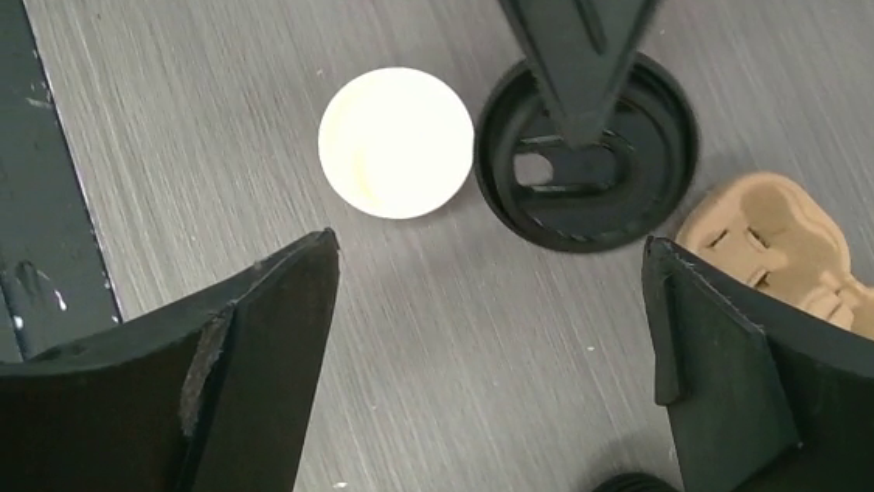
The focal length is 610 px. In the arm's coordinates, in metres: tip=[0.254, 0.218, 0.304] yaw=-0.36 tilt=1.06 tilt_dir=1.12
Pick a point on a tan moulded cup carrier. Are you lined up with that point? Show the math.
Tan moulded cup carrier: pixel (815, 264)
Spot straight below the gripper: (428, 272)
Offset right in the picture ~ 0.266 m
Offset up in the picture ~ 0.006 m
Picture right, in the arm's axes = (cos(yaw), sin(yaw)) = (cos(-0.36), sin(-0.36)) = (0.936, -0.352)
Picture up, in the arm's axes = (-sin(yaw), cos(yaw)) = (0.352, 0.936)
Move = offset right * picture right + offset up * picture up = 0.266 * (0.936, -0.352) + 0.006 * (0.352, 0.936) = (0.251, -0.088) m
Goal = tip + move = (0.254, 0.218) + (0.251, -0.088) = (0.505, 0.130) m
Distance to move = sqrt(0.251**2 + (-0.088)**2) = 0.266 m
Lined up (within 0.02 m)? 0.266 >= 0.02, so no
